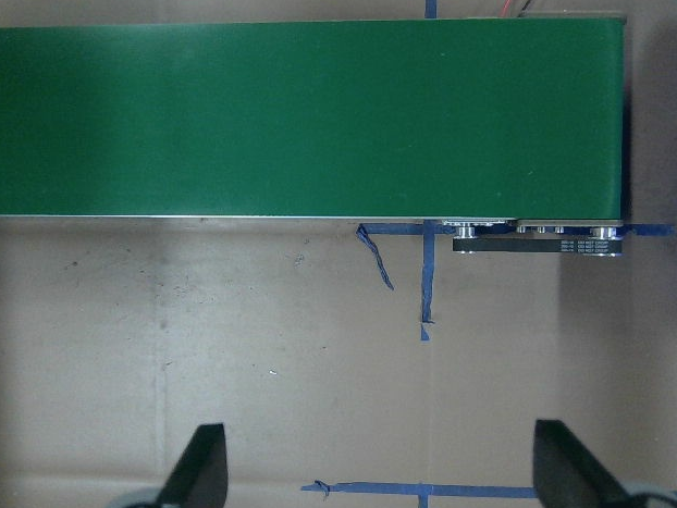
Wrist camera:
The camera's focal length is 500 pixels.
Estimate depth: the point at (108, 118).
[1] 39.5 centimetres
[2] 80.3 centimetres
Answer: [1]
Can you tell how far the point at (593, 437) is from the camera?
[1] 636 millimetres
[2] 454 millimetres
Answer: [2]
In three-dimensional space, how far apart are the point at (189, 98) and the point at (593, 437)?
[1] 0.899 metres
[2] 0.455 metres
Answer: [2]
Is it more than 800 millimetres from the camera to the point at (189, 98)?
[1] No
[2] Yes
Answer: [1]
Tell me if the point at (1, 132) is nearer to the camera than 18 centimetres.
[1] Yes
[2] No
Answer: [2]
